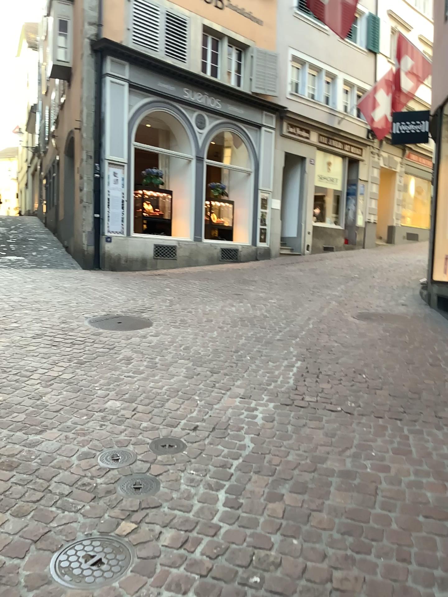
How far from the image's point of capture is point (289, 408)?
10.7ft

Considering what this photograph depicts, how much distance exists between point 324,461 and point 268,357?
6.35 ft

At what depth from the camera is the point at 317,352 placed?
4594mm

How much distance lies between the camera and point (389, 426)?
295cm

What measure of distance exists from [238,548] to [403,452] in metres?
1.17

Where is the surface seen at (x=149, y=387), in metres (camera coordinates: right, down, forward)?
(-0.53, 0.68, 3.56)

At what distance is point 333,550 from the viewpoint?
6.17 feet

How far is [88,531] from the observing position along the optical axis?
199 centimetres

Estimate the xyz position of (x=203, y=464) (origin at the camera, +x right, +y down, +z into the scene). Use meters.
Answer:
(-0.10, 0.88, 2.53)

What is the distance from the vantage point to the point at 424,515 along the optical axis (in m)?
2.10

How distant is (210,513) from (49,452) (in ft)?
3.14

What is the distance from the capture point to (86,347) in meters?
4.35

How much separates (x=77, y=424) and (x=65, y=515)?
33.4 inches

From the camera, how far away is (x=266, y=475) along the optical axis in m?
2.42

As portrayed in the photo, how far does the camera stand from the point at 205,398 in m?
3.42

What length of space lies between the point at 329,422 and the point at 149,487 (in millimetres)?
1233

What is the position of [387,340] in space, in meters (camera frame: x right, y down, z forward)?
(1.64, 0.48, 4.96)
